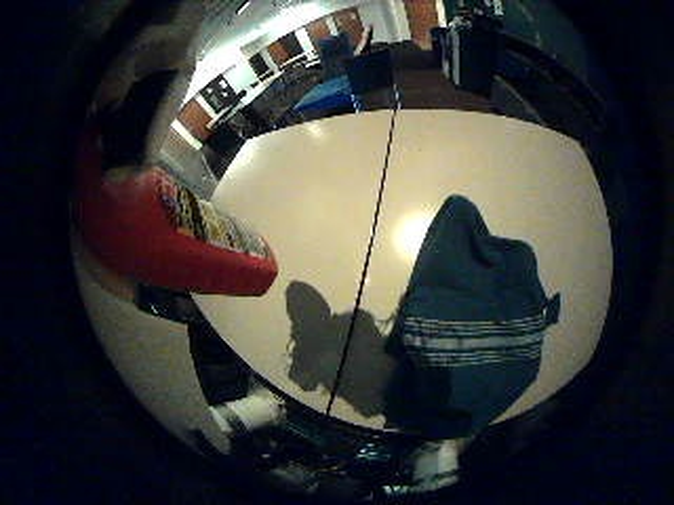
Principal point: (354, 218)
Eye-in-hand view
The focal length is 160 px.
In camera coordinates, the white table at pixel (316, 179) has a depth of forty-two centimetres.
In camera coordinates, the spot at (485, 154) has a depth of thirty-two centimetres.
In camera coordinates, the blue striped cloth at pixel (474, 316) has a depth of eighteen centimetres.
